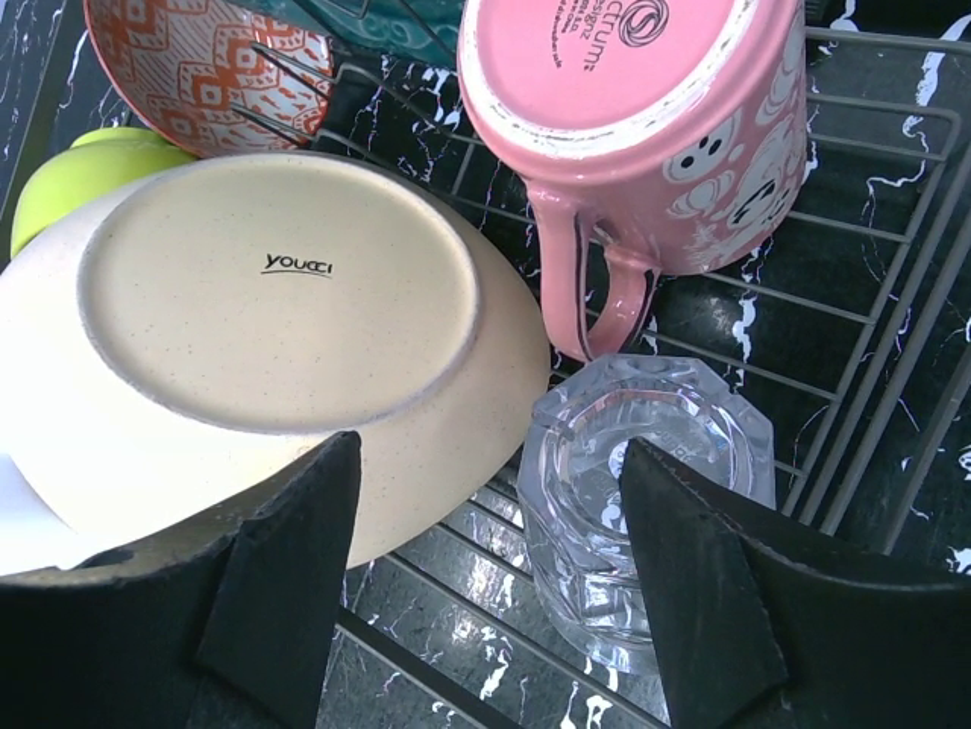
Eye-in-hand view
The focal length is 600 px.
Query: Which edge of the photo, left or right, is the rack @ <821, 474> farther from?
Result: left
Query: The rack @ <821, 474> lands on which side, left or right, if the image is flipped side-to-side?
Result: left
Query: If a pan meant to centre the pink mug @ <648, 117> went the right way but far too far, which edge of the view would the pink mug @ <648, 117> drift toward, right or left?
Result: left
Query: Turning the camera which way, right or left, would fail to move the patterned bowl @ <223, 79> toward the centre of the frame?
Result: right
